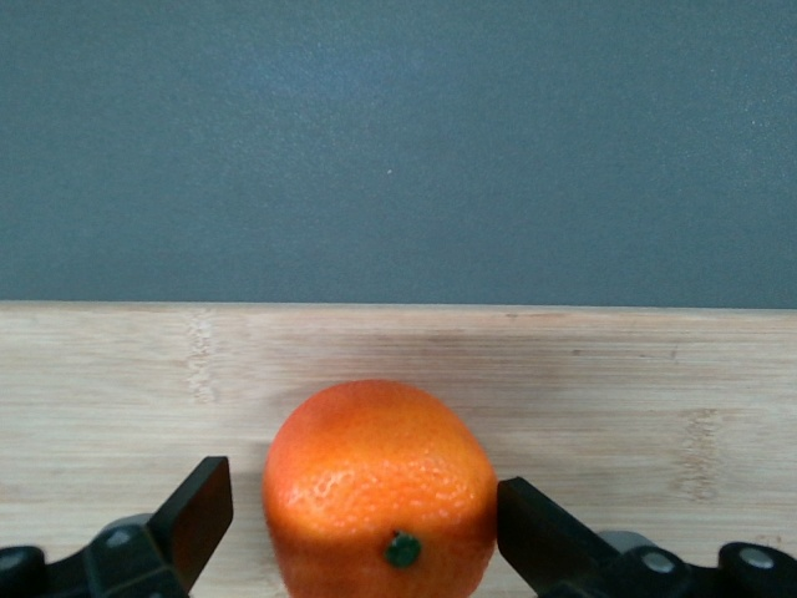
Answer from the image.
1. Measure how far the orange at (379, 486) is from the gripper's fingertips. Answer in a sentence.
Distance from the claw tips to the orange at (379, 486) is estimated at 0.044 meters.
